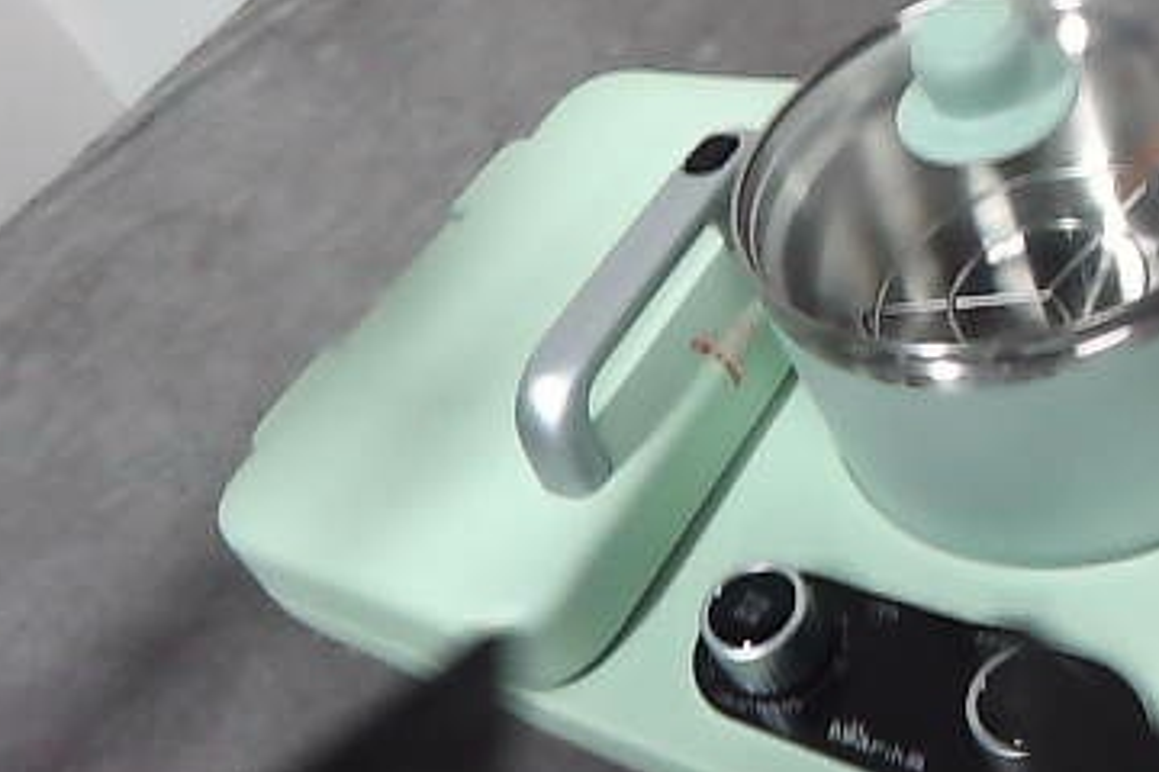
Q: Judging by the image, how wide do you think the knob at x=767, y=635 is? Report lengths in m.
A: 0.033 meters
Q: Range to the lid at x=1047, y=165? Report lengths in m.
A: 0.382 meters
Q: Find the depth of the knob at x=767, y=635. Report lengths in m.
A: 0.404 meters
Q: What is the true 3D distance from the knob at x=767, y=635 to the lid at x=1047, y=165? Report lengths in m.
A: 0.150 meters
